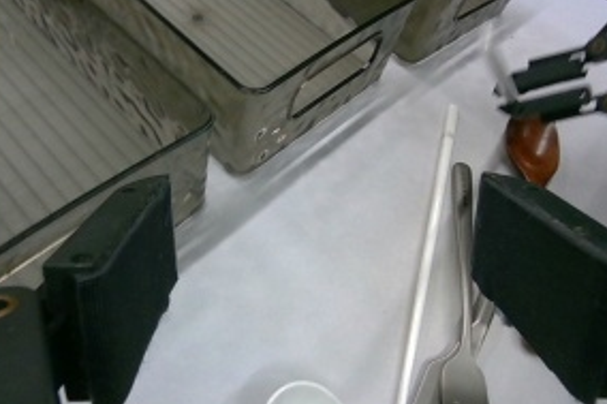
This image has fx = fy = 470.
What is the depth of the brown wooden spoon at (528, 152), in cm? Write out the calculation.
Actual size ≈ 3.6 cm
Opposite edges: (507, 152), (558, 152)
Size in pixels = 558 - 507 = 51 px
Depth = focal length × actual size / size in pixels = 470 × 3.6 / 51 = 33.2 cm
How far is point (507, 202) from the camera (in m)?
0.086
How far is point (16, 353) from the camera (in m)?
0.054
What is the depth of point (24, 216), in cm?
24.3
